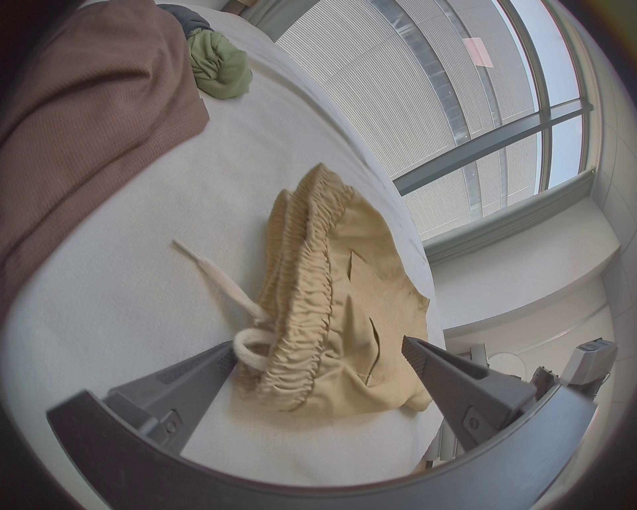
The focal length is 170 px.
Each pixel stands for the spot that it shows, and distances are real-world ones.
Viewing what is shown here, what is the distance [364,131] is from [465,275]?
1739 mm

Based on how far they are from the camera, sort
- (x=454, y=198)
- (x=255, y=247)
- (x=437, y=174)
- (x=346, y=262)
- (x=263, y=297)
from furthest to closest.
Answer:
(x=454, y=198)
(x=437, y=174)
(x=346, y=262)
(x=255, y=247)
(x=263, y=297)

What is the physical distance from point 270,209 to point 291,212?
0.06m

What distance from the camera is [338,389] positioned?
0.09m

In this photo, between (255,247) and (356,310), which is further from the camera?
(255,247)

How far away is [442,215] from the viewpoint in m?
1.43

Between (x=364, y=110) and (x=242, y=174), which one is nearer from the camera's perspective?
(x=242, y=174)

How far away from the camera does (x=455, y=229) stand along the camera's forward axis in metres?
1.44

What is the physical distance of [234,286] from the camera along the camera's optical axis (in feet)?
0.33

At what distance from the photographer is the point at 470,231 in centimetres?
134.3

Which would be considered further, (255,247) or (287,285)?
(255,247)

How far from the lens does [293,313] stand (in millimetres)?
75

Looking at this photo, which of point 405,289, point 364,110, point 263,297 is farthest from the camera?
point 364,110

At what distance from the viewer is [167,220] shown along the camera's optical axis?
0.271 feet

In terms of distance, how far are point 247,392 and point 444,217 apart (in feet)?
6.25

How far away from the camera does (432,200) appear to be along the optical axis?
1.32 meters

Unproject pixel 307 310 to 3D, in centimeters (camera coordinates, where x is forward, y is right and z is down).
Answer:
(8.1, -0.5, 2.6)

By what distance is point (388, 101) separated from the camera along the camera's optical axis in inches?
32.46

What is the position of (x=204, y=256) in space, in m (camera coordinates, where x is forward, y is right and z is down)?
(0.095, -0.071, 0.001)

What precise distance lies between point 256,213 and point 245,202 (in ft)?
0.04

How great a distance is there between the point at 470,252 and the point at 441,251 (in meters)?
0.38

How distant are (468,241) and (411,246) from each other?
53.96 inches

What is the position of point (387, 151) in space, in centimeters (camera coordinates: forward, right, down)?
(112.6, 51.6, -77.6)
